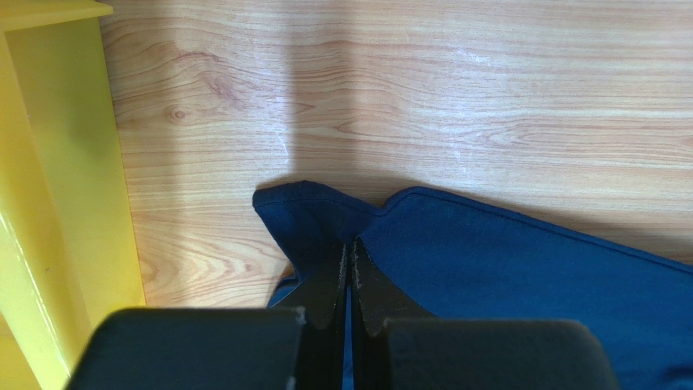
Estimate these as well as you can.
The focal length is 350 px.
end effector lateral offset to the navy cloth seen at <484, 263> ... 0.059 meters to the right.
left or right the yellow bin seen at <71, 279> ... Left.
